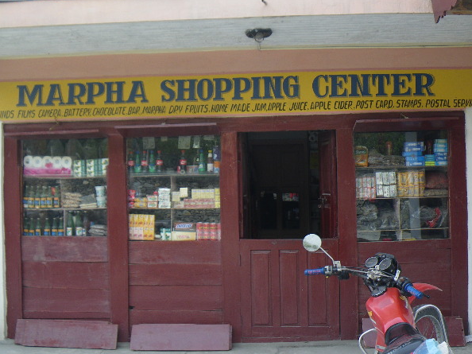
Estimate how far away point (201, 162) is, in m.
5.443
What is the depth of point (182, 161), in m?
5.453
